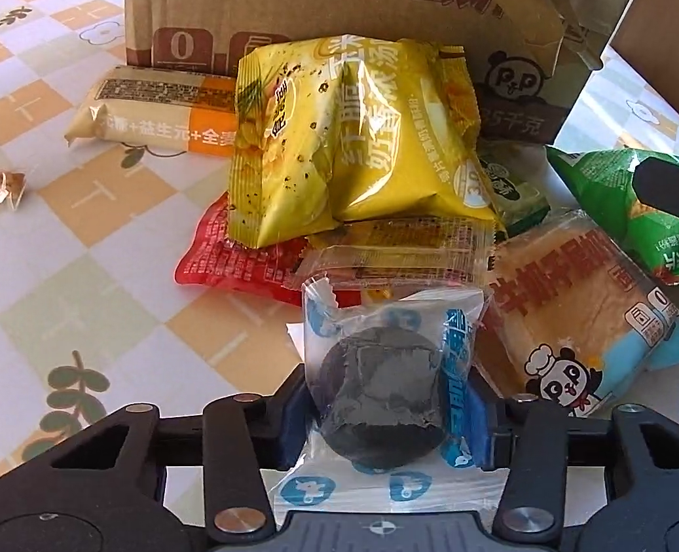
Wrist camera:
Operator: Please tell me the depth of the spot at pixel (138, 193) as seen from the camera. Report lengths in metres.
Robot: 0.227 metres or so.
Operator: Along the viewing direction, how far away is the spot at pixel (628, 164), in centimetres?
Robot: Somewhere near 23.5 centimetres.
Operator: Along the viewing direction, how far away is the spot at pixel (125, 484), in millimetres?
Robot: I'd estimate 67 millimetres.
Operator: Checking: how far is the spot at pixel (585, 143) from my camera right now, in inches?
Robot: Roughly 13.4 inches.
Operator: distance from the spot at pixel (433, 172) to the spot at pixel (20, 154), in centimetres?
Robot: I'd say 22.3 centimetres.
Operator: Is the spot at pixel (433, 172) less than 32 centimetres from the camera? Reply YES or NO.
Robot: YES
